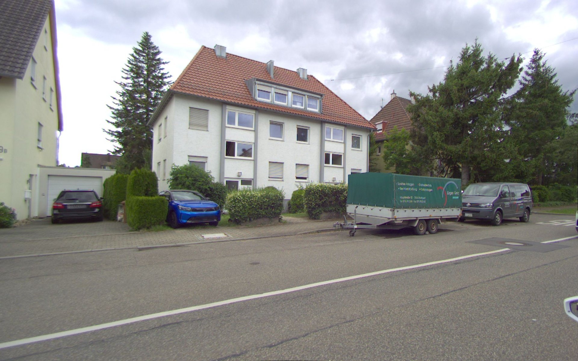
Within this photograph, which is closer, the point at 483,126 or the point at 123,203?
the point at 123,203

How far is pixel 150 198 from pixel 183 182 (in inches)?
245

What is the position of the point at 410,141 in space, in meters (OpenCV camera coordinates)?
(11.17, -3.72, 27.70)

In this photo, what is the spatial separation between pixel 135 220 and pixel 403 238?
8742 mm

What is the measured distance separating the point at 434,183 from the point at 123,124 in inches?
1519

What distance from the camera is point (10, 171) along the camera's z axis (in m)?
11.9

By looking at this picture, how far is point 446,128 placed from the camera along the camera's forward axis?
24.0 meters

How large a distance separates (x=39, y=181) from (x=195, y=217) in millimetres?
11671

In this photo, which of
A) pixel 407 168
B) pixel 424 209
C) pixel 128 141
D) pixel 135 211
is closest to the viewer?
pixel 135 211

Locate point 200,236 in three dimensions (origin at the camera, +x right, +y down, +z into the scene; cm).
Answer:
(-287, 163, 934)

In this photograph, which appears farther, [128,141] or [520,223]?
[128,141]

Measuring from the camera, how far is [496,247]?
7.99 meters

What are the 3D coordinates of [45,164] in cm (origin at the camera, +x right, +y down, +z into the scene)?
(-1519, -110, 1830)

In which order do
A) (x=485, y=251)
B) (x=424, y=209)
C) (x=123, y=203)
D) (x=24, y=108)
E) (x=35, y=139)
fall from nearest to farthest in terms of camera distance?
(x=485, y=251), (x=424, y=209), (x=123, y=203), (x=24, y=108), (x=35, y=139)

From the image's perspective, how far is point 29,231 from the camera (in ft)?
32.9

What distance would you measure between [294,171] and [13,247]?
1618 cm

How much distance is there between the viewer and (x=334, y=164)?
2339 cm

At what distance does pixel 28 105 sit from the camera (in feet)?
46.3

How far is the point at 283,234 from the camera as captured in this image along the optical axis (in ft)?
33.3

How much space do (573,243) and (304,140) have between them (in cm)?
1630

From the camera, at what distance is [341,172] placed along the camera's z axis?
23.7m

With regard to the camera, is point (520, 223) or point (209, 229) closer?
point (209, 229)

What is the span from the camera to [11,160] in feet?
39.1
